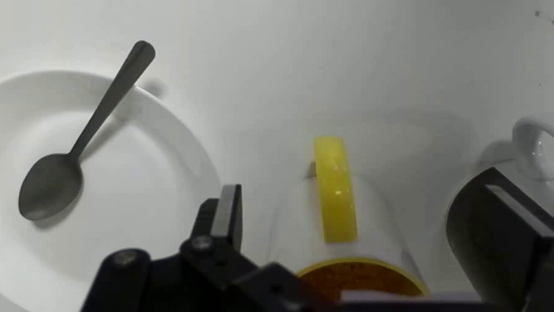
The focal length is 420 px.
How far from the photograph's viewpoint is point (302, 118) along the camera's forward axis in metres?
0.258

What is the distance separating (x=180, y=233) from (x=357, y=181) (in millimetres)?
123

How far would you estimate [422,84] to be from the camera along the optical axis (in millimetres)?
249

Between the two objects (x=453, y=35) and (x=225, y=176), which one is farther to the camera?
(x=225, y=176)

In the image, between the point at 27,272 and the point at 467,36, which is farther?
the point at 27,272

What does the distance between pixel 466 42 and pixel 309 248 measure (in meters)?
0.148

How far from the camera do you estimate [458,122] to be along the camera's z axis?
0.256 metres

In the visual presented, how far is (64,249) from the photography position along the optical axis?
294mm

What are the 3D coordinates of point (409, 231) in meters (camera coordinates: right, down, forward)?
(0.088, 0.050, 0.283)

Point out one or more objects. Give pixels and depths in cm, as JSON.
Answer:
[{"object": "spoon", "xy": [53, 182], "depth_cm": 26.2}, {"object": "white mug", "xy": [345, 222], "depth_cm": 19.0}, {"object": "bench", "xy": [314, 19], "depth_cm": 23.8}]

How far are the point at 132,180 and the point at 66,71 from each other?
3.07 inches

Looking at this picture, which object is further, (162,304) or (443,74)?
(443,74)

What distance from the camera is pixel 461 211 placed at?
0.855ft

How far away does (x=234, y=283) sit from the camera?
0.095 meters

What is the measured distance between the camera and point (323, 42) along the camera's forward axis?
0.242 meters

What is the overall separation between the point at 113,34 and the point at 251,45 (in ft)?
0.267

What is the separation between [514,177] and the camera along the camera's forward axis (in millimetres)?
242

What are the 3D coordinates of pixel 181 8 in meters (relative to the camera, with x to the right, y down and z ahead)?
(-0.055, -0.084, 0.239)
